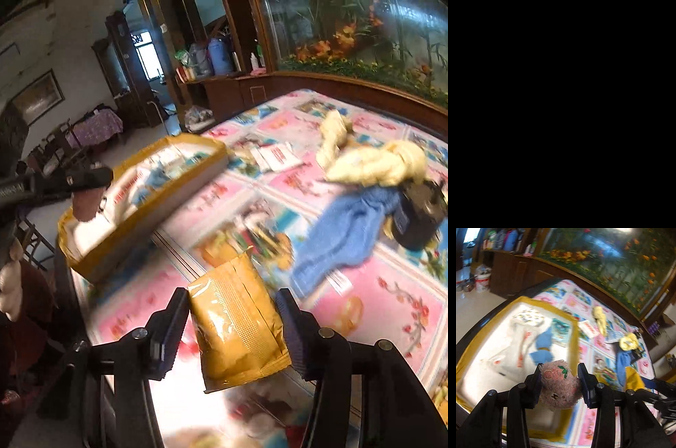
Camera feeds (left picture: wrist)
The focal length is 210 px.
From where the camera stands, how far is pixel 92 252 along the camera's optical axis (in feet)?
0.734

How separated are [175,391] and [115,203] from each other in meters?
0.288

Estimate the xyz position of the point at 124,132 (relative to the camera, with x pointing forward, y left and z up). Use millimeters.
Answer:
(3490, 1907, 1776)

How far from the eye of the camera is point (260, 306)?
4.08 inches

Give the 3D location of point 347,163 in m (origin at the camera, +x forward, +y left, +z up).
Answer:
(0.196, -0.132, 0.068)

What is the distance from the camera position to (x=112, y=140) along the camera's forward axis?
3.288m

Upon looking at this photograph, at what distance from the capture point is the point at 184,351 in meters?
0.164

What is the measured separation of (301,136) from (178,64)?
77.58 inches

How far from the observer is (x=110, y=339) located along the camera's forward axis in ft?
0.605

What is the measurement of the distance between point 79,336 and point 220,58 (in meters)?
1.886

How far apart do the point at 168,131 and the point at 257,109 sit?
9.139ft

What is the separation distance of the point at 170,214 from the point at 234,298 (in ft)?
0.703

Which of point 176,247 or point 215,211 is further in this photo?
point 215,211

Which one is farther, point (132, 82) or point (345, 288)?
point (132, 82)

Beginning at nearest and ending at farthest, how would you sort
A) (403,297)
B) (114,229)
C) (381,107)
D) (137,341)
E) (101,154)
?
(137,341) < (403,297) < (114,229) < (381,107) < (101,154)

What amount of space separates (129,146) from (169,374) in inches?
137.27

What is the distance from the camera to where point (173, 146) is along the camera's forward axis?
0.418 metres

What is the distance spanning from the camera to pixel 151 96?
3123 mm

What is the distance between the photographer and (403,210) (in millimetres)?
158

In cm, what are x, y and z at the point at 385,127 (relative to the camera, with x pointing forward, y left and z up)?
(35.8, -37.9, 24.0)

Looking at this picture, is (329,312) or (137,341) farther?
(329,312)

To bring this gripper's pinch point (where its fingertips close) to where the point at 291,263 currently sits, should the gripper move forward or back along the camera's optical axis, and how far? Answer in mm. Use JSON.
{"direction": "forward", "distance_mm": 75}

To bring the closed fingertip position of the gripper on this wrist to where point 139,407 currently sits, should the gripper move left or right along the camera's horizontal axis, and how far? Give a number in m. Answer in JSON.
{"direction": "left", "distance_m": 0.029}

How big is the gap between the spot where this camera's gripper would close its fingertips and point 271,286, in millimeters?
76

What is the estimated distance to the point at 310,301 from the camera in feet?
0.556

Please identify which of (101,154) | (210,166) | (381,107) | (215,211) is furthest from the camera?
(101,154)

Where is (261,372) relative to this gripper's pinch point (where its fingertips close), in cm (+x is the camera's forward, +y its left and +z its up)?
(-4.0, -1.3, -3.0)
